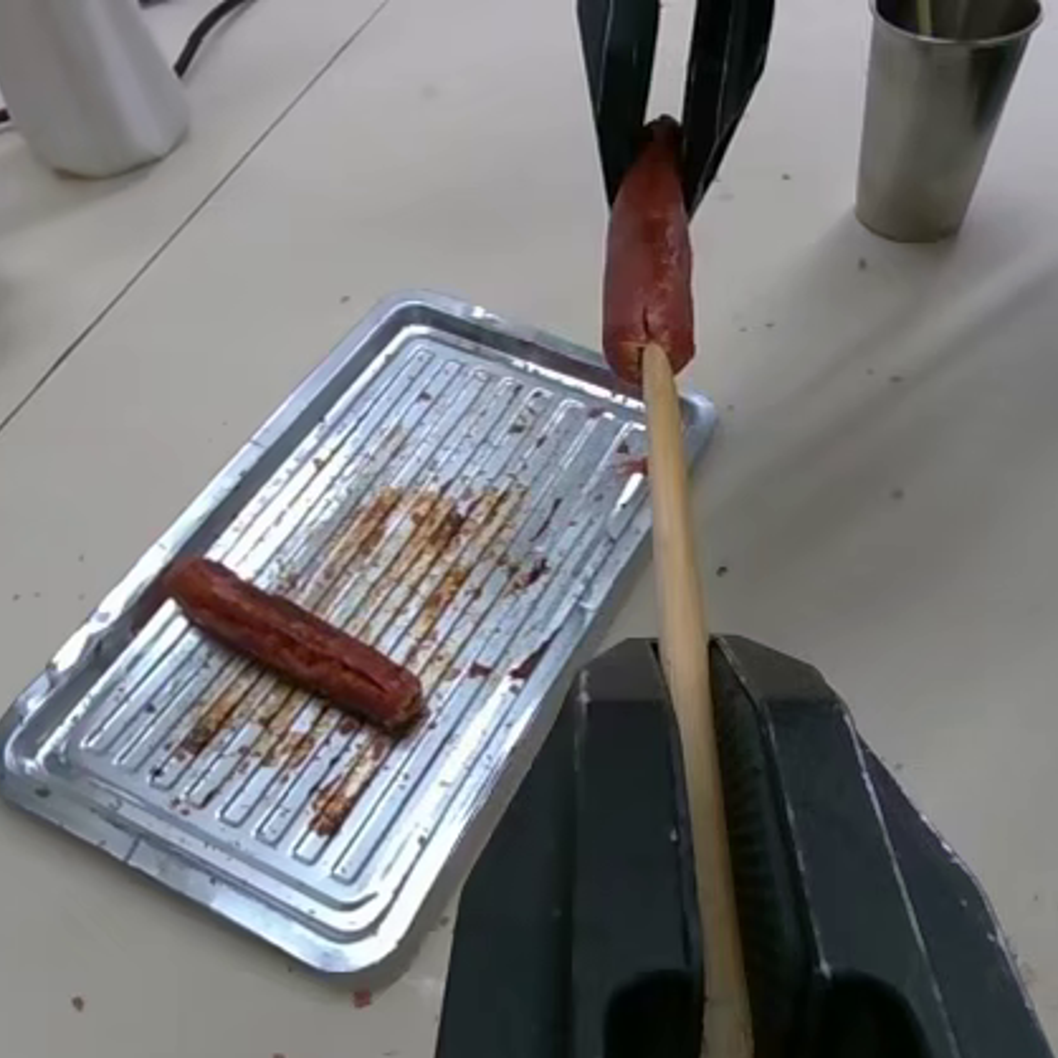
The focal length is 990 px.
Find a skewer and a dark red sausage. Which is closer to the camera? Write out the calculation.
Skewer: pixel (677, 568), depth ≈ 10.3 cm
Dark red sausage: pixel (651, 251), depth ≈ 16.8 cm
Comparison: 10.3 < 16.8
Closer to the camera: skewer
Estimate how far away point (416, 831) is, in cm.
25.4
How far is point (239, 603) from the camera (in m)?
0.29
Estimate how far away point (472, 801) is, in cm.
25.6
